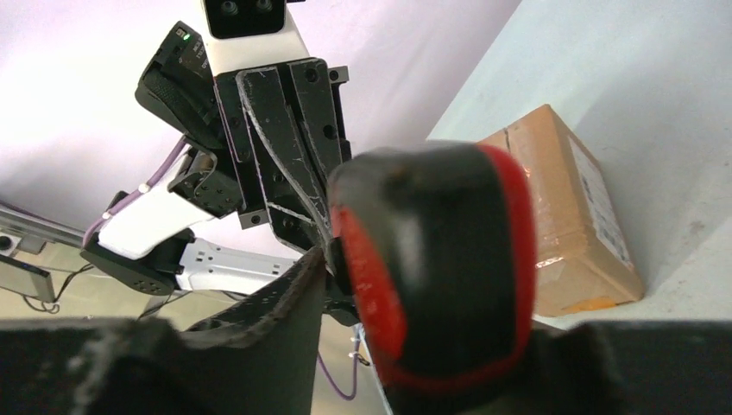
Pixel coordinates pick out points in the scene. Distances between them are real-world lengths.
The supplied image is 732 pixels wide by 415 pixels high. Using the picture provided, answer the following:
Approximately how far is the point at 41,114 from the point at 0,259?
247 mm

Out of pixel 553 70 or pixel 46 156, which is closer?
pixel 553 70

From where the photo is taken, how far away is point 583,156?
1.283ft

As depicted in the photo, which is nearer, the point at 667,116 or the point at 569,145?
the point at 569,145

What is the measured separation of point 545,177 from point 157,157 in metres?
0.683

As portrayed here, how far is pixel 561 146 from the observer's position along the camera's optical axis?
34.3cm

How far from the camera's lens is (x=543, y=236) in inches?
12.33

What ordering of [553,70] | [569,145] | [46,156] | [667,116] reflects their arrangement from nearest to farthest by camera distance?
1. [569,145]
2. [667,116]
3. [553,70]
4. [46,156]

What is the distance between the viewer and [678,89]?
396 millimetres

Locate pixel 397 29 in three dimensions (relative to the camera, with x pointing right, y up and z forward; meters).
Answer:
(0.056, 0.351, 0.730)

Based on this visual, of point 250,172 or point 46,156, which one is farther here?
point 46,156

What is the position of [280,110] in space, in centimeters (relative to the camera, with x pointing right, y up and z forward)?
(-4.8, 5.2, 19.9)

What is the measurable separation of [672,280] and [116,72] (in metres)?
0.823

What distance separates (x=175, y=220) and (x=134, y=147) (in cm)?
41.2

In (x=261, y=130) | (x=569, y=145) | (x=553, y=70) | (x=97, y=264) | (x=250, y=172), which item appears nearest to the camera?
(x=261, y=130)

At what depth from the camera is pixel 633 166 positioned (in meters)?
0.401

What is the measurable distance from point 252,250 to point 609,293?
71.4 cm

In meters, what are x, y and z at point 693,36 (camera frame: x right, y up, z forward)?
(0.359, 0.189, 0.407)

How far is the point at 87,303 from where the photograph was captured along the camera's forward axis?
79.0 centimetres

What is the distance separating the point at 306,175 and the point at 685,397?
0.579 ft

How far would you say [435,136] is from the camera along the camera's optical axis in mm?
751

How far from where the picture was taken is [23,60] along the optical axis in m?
0.591

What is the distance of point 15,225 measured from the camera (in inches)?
26.31
